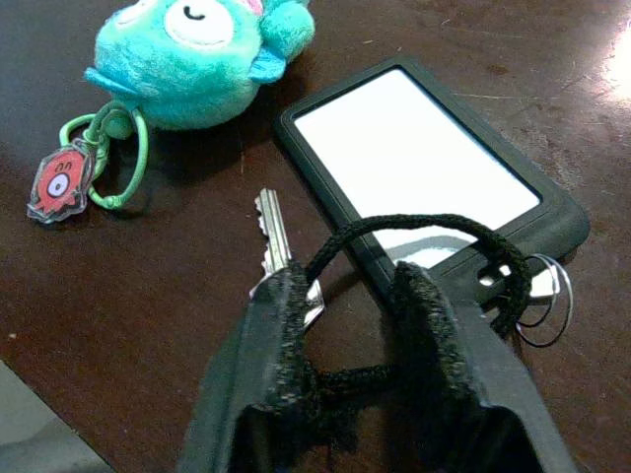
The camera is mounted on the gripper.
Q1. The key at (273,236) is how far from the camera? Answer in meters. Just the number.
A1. 0.134

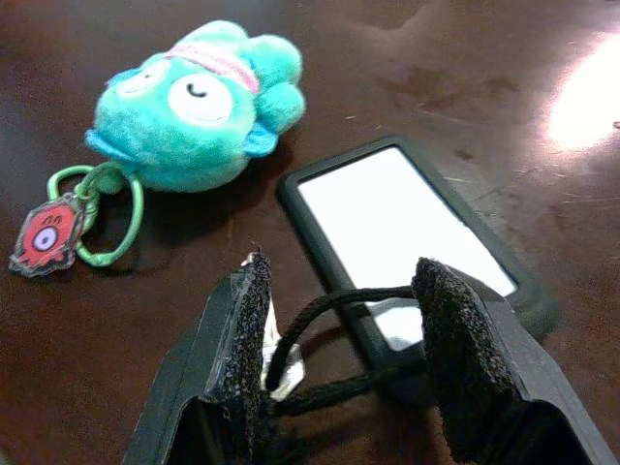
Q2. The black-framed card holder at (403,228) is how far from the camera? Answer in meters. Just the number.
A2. 0.154

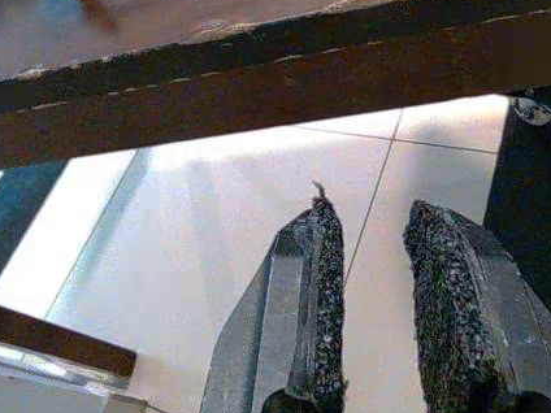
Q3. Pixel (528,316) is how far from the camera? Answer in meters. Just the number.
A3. 0.073

